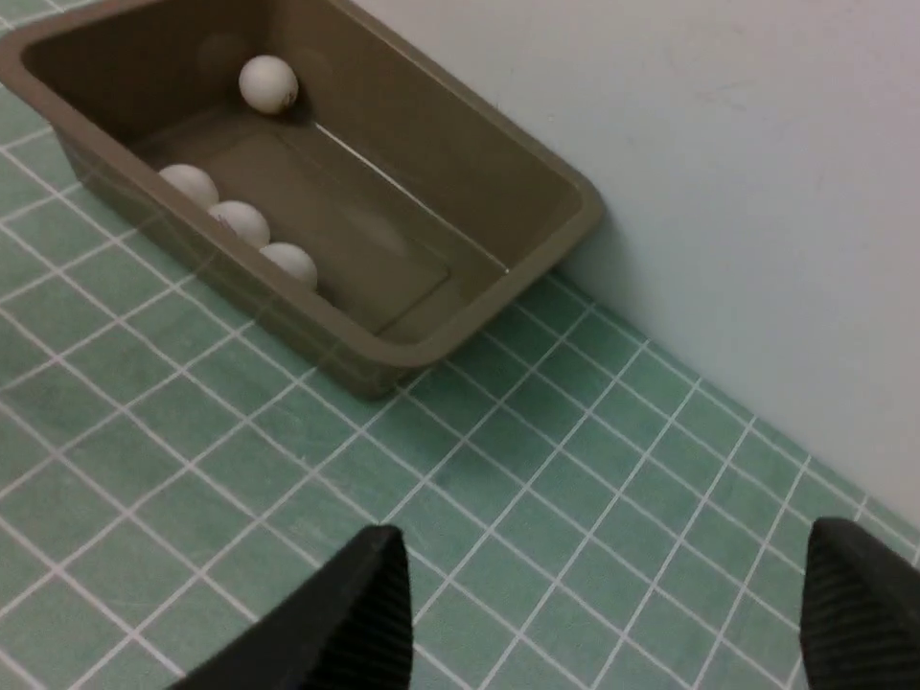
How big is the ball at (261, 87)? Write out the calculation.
Actual span ≈ 3.9 cm
Edge pixels: (242, 97), (292, 72)
Span in pixels = √((292 − 242)² + (97 − 72)²) = 56 px
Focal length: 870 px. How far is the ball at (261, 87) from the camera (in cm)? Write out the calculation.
Depth = focal length × actual span / span in pixels = 870 × 3.9 / 56 = 60.6 cm
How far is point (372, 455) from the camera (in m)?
0.512
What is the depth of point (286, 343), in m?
0.534
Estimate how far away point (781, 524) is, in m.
0.591
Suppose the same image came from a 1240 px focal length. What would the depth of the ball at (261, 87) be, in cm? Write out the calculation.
Depth = focal length × actual span / span in pixels = 1240 × 3.9 / 56 = 86.4 cm
